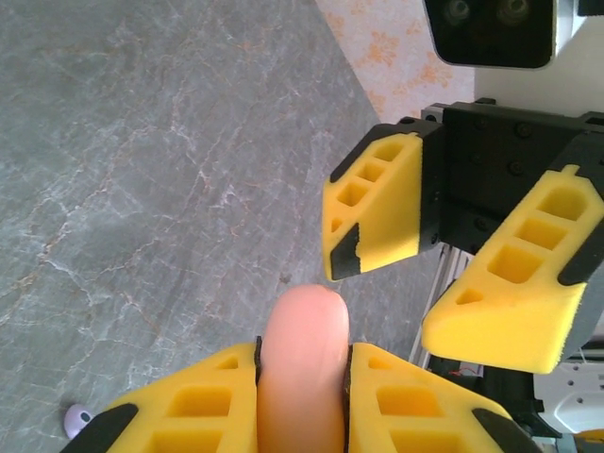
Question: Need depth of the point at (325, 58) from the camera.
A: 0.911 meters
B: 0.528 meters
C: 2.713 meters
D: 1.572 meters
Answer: B

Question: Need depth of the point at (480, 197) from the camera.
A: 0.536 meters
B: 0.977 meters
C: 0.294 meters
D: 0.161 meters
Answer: D

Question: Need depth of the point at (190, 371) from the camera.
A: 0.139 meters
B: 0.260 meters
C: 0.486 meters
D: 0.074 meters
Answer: D

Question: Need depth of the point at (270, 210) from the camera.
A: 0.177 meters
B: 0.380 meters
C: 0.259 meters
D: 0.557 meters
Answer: B

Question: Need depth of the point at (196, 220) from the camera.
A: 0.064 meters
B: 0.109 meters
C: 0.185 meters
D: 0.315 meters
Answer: D

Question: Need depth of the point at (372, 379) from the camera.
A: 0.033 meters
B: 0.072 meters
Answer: B

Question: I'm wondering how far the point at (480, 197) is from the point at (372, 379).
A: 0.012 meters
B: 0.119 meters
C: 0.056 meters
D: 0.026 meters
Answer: B

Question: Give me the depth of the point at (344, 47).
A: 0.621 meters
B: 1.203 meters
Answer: A

